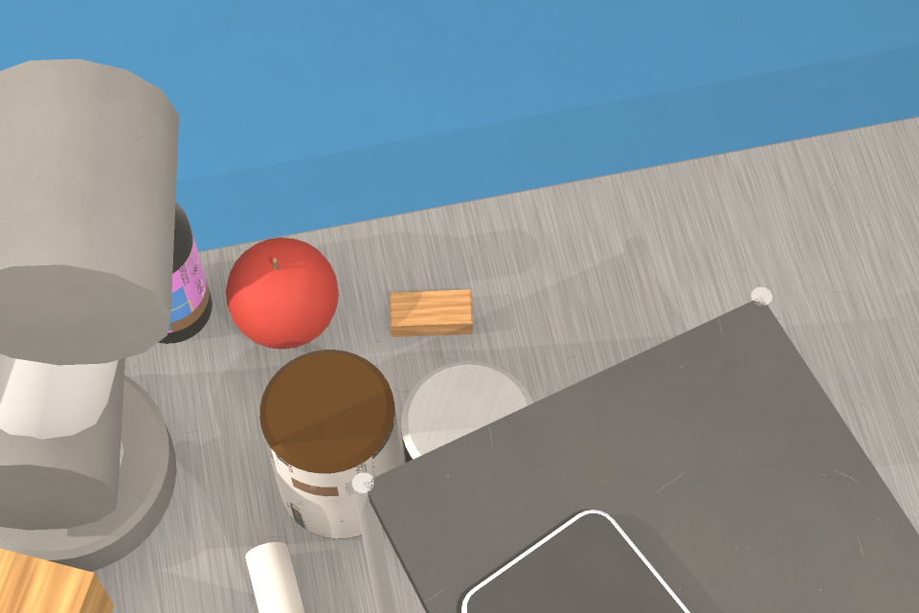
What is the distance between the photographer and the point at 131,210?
762 mm

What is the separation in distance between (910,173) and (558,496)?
1.717 feet

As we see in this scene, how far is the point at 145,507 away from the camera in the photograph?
3.360 ft

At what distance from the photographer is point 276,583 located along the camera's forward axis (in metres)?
1.009

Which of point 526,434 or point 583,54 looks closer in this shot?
point 526,434

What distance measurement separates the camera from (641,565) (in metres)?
0.707

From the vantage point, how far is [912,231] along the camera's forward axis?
3.730 feet

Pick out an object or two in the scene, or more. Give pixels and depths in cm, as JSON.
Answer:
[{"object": "block", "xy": [431, 312], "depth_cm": 109.7}]

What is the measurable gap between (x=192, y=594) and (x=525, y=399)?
0.234 m

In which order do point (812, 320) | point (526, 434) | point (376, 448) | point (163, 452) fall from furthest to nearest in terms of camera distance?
point (812, 320), point (163, 452), point (376, 448), point (526, 434)

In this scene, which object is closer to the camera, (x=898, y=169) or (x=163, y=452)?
(x=163, y=452)

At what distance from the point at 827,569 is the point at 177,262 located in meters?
0.468

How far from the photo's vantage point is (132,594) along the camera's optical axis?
1.034 m

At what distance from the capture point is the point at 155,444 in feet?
3.412

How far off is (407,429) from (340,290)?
0.615 ft

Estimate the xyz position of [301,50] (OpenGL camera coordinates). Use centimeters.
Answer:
(-19.0, 30.7, -212.6)

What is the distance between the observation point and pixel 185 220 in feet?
3.402

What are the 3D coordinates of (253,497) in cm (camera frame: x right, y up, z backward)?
(-12.3, -11.4, -106.1)
